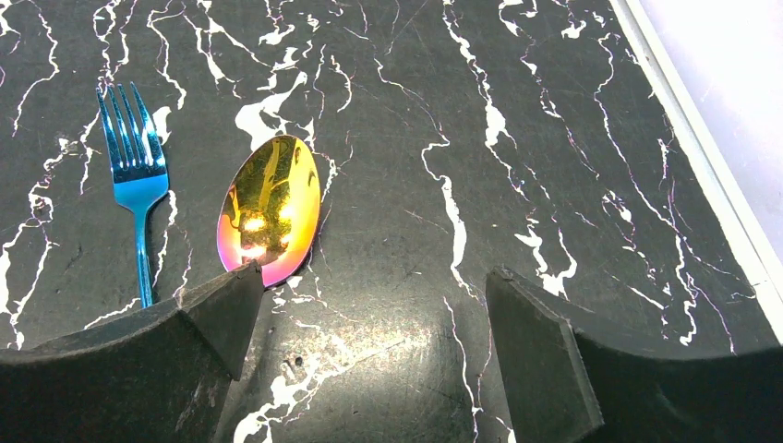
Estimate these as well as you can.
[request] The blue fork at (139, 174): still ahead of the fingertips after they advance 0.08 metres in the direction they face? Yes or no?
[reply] No
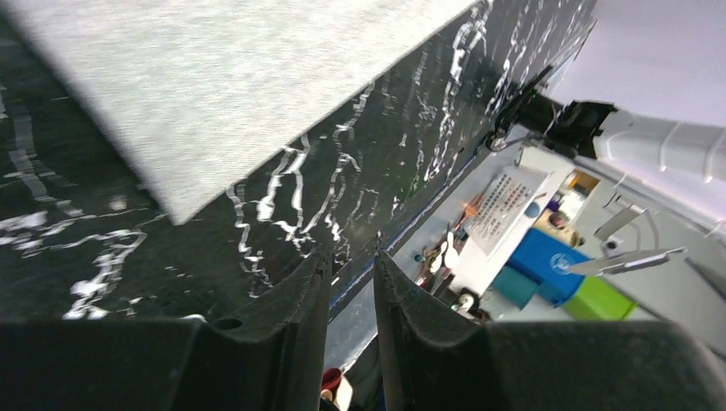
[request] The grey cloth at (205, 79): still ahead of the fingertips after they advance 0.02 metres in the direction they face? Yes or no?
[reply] Yes
